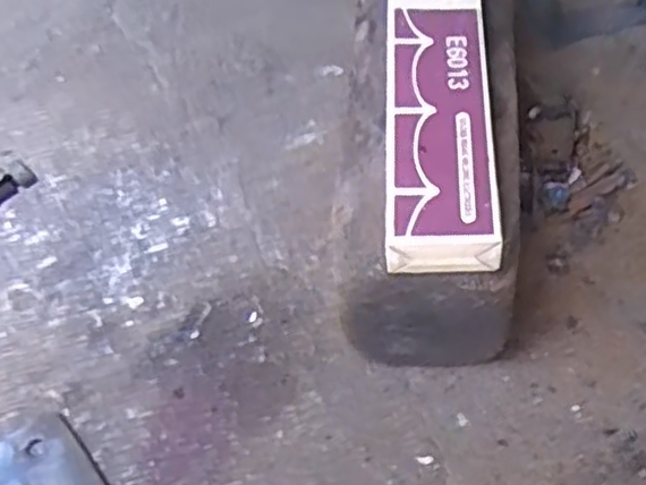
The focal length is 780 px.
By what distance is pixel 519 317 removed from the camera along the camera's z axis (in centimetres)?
69.6

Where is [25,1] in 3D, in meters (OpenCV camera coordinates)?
(-0.336, -0.281, 1.024)

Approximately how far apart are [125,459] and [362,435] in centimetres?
19.9

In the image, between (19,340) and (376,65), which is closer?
(376,65)

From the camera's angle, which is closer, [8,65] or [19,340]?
[19,340]

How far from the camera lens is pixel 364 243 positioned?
1.914ft

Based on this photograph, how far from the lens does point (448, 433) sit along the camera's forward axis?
0.65 metres

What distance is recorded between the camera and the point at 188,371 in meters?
0.73

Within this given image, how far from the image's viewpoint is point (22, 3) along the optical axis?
1028mm

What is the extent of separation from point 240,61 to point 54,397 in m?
0.41

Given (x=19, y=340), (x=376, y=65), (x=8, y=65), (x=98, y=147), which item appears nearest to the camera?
(x=376, y=65)

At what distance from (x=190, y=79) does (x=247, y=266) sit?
258mm

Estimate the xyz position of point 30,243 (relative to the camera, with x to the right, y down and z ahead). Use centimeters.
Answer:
(-27.3, 0.3, 83.0)

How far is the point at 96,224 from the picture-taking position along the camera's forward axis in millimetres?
833

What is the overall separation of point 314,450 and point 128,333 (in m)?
0.21

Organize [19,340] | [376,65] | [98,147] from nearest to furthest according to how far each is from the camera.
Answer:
[376,65]
[19,340]
[98,147]

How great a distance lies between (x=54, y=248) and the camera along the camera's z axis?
0.83 metres

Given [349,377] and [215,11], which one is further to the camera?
[215,11]

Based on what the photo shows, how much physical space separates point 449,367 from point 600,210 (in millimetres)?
231

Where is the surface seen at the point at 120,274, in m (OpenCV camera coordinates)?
(-0.183, 0.032, 0.791)

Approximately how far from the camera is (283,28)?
3.124 ft

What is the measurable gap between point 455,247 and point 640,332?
26.3 centimetres

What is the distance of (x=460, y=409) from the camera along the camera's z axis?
2.162 feet
